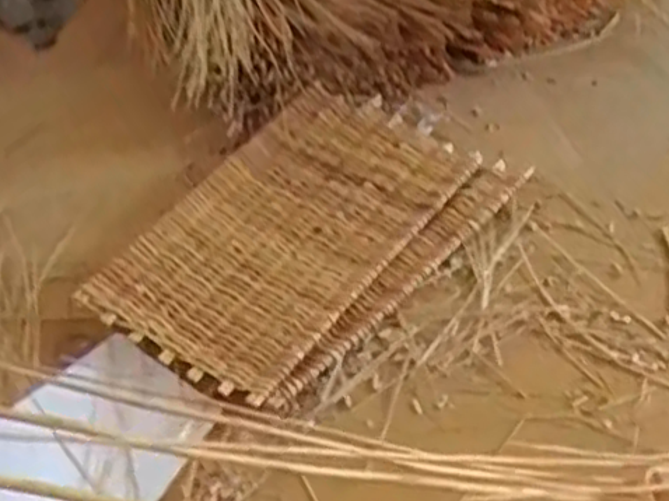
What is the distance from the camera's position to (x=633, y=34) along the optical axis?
59.28 inches

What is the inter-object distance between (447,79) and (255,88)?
1.056 ft

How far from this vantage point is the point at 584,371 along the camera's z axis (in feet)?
3.557

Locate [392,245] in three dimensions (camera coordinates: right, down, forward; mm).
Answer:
(80, -7, 1211)

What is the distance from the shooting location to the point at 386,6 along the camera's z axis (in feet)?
4.600

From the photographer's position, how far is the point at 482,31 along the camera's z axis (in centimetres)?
141.0

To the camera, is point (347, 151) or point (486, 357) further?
point (347, 151)

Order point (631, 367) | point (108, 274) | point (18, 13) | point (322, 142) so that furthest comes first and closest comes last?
point (18, 13)
point (322, 142)
point (108, 274)
point (631, 367)

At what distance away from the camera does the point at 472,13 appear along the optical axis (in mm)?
1356

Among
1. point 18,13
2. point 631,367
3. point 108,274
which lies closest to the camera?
point 631,367

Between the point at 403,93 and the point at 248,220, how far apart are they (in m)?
0.357

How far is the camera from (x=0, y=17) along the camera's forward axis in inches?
69.02

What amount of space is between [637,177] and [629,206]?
0.067 metres

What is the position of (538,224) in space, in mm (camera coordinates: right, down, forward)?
(284, -36, 1231)

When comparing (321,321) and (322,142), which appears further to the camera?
(322,142)

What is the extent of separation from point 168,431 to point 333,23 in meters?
0.676

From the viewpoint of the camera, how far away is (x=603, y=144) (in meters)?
1.354

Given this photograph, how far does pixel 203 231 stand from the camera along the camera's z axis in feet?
4.038

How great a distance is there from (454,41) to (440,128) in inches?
6.31

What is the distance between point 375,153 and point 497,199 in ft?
0.620

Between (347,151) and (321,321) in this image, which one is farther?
(347,151)

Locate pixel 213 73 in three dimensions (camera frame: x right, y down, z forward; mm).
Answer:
(-176, -257, 1265)

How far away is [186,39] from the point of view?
126.0 centimetres
